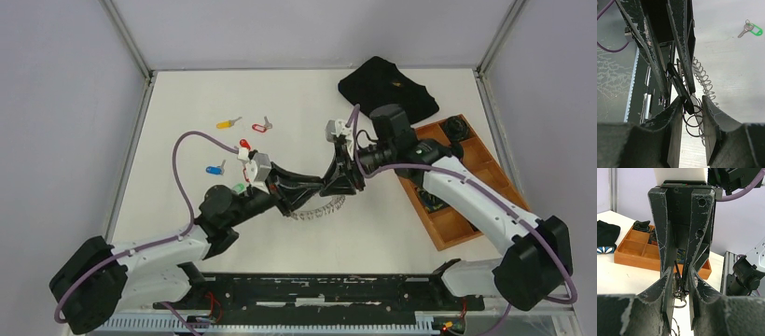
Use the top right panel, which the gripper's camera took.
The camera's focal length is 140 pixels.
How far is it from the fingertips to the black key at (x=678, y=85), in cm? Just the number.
3.2
